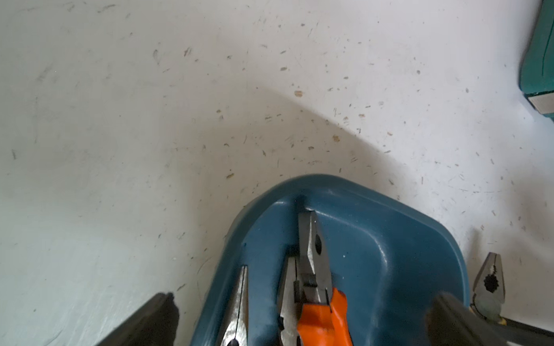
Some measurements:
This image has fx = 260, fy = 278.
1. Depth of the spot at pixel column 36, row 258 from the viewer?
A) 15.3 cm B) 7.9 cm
A
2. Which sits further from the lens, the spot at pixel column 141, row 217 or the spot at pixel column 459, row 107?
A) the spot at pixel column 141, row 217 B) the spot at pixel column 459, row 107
B
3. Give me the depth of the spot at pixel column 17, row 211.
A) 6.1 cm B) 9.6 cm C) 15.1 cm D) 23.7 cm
C
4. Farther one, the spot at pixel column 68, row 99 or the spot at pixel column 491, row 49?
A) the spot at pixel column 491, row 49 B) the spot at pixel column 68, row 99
A
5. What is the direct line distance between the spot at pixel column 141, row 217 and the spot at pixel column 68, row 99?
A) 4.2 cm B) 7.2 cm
B
